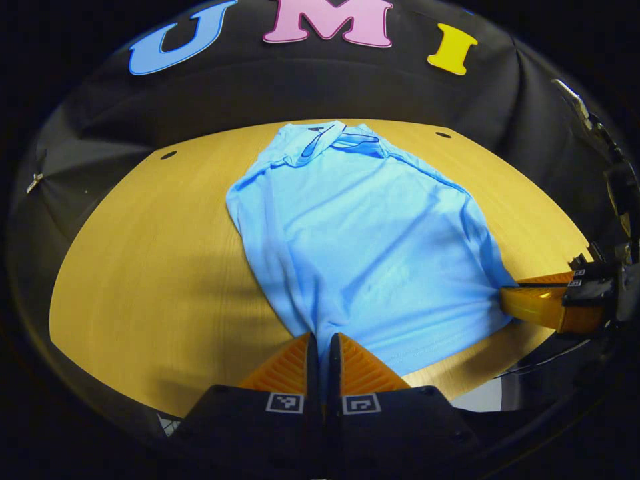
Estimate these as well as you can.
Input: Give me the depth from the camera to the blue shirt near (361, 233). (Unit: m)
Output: ~0.207 m
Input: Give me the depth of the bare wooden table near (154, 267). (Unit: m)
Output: ~0.186 m
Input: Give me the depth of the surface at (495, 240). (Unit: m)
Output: ~0.179 m
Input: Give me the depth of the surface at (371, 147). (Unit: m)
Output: ~0.337 m
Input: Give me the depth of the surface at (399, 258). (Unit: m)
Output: ~0.181 m
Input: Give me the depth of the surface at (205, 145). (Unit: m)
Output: ~0.463 m
